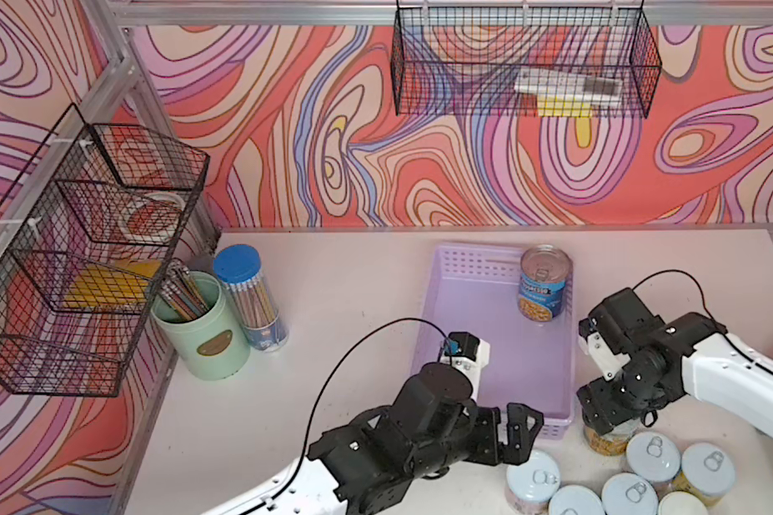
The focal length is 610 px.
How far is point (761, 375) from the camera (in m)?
0.560
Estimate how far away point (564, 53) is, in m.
0.988
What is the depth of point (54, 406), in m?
0.821
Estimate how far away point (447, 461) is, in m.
0.647
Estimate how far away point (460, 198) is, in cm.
121.7
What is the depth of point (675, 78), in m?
1.029
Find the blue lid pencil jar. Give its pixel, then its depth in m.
(238, 267), 0.911 m
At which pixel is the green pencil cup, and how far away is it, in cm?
(190, 309), 93.4 cm
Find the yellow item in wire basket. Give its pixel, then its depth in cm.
(95, 286), 72.8 cm
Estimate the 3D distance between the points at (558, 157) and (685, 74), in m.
0.258
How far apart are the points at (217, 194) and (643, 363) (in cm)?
90.6
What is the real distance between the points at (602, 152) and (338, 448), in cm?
78.9
